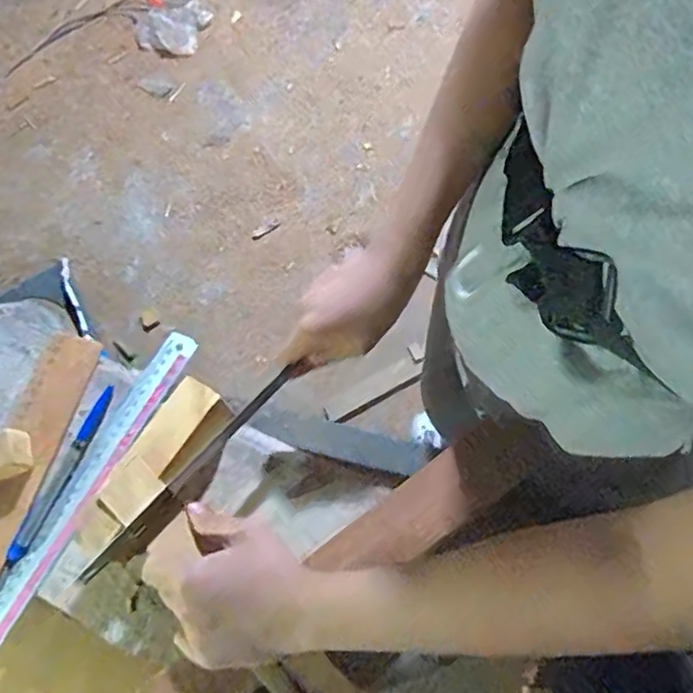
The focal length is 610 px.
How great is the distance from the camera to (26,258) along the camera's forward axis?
1509 millimetres

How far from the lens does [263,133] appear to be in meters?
1.565

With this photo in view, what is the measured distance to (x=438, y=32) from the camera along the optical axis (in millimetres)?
1600

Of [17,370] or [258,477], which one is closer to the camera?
[258,477]

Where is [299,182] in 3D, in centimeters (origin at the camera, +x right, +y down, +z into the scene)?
(-11.3, -39.9, 148.8)

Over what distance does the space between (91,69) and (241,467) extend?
1634 mm

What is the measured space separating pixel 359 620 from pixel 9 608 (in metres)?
0.281

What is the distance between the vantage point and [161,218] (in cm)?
150.2

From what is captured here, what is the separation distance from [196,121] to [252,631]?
1.487 metres

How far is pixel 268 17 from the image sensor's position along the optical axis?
5.563 ft

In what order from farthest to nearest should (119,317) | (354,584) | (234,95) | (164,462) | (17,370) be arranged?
(234,95) → (119,317) → (17,370) → (164,462) → (354,584)

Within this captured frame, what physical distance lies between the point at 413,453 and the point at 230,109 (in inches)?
40.28

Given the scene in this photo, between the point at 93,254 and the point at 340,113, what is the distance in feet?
2.286

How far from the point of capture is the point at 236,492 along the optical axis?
474 mm

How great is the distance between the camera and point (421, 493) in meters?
0.415

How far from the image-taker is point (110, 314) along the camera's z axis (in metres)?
1.393

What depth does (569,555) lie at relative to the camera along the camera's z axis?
286mm

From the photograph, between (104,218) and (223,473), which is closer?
(223,473)

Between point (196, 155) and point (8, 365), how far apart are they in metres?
1.151

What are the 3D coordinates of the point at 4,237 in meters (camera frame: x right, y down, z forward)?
(-0.842, -0.269, 1.526)

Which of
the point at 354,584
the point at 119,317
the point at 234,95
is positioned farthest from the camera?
the point at 234,95

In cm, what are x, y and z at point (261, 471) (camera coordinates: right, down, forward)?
(-6.6, 9.7, 48.0)
